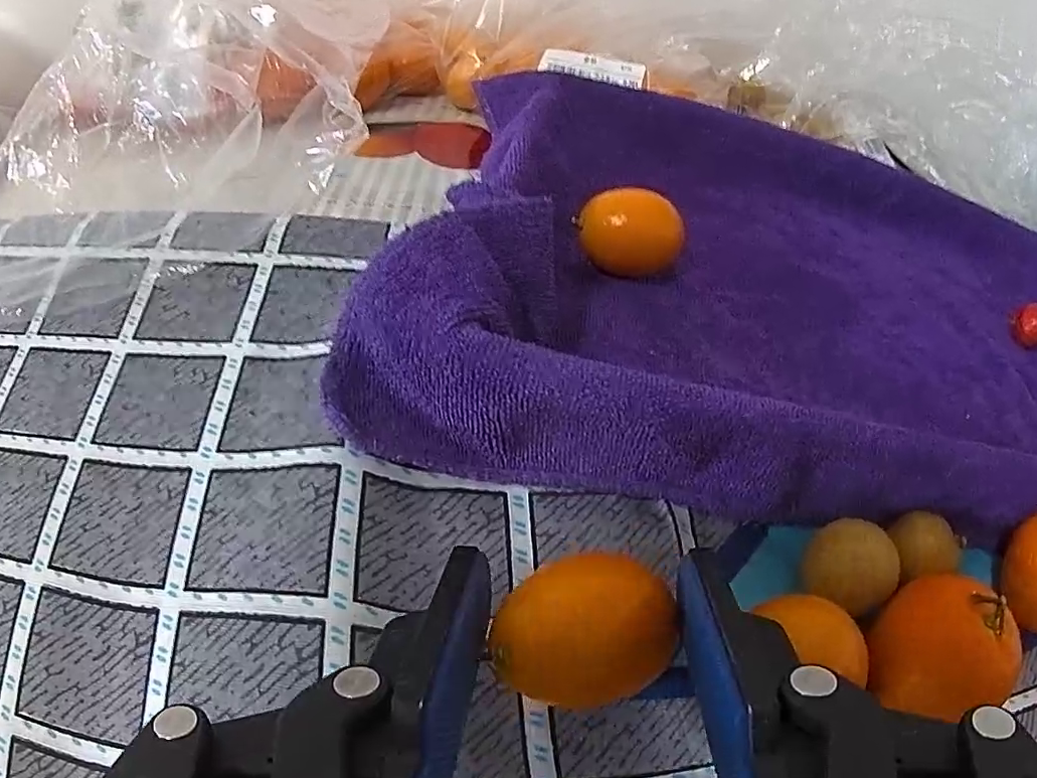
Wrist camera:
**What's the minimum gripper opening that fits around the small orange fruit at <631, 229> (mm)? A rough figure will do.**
That'd be about 36 mm.

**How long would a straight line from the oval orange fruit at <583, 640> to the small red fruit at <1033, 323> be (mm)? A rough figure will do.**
About 280 mm.

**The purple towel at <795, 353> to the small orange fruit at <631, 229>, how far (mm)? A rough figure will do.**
Straight line: 71 mm.

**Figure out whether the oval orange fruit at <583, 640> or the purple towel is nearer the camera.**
The nearer one is the oval orange fruit.

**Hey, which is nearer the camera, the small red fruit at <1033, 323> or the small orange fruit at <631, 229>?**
It's the small orange fruit.

